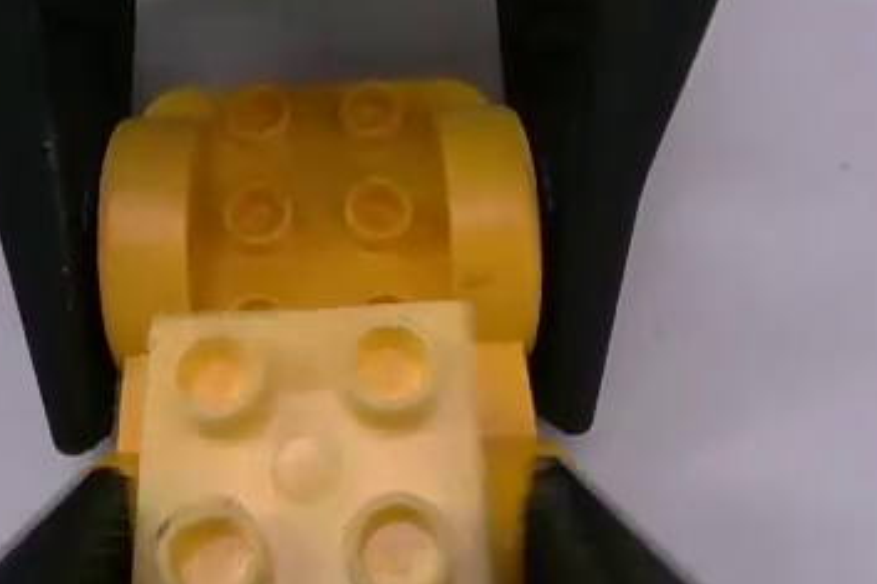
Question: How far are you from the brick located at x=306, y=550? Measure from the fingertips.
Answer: 1.1cm

